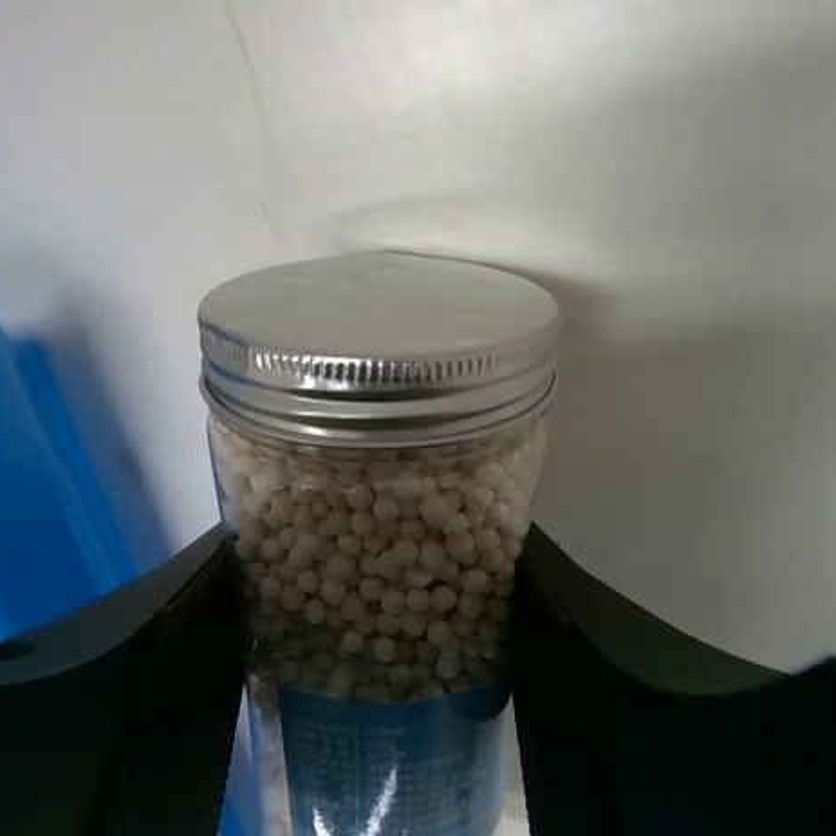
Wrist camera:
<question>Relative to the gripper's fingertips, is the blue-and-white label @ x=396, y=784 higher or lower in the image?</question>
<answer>lower</answer>
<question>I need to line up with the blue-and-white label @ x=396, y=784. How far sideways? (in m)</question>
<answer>0.004 metres to the right</answer>
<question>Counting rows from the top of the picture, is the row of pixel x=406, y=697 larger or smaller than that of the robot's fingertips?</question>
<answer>larger</answer>
